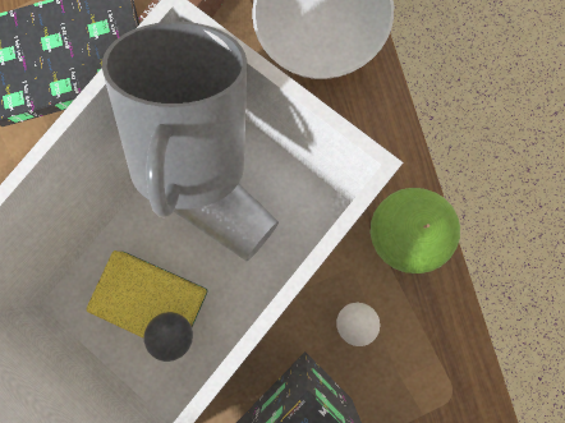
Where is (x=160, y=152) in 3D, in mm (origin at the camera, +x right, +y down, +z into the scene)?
(-69, -33, 258)

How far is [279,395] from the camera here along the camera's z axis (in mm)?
371

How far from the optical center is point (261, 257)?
458 millimetres

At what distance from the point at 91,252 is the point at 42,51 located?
22.0 cm

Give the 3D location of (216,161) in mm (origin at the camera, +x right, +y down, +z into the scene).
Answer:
(-45, -34, 308)

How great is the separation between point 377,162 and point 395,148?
0.603 ft

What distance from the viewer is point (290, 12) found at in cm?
48.8

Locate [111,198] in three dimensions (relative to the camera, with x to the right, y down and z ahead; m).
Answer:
(-0.164, -0.012, 0.436)

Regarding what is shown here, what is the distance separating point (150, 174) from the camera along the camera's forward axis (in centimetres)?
25.8

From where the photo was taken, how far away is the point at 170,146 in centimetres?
28.4

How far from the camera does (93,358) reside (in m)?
0.445

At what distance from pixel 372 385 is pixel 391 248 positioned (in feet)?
0.466

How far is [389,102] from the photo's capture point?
0.477 meters

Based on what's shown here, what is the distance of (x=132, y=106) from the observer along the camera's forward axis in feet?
0.868

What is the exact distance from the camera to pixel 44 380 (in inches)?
14.02
